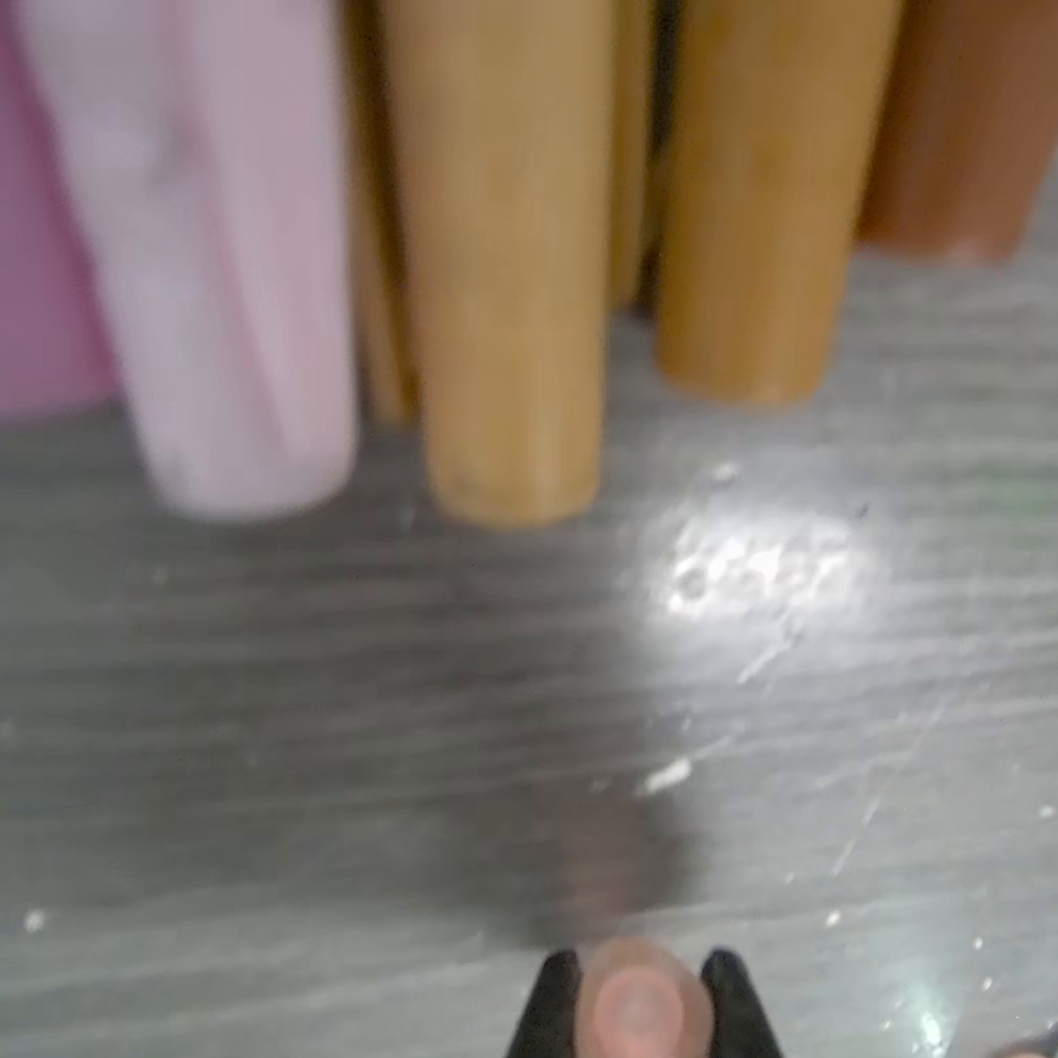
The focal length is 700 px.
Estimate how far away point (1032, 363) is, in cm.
6.6
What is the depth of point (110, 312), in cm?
3.8
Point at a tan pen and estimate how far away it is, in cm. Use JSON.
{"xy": [781, 67], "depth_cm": 3.9}
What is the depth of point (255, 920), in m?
0.08
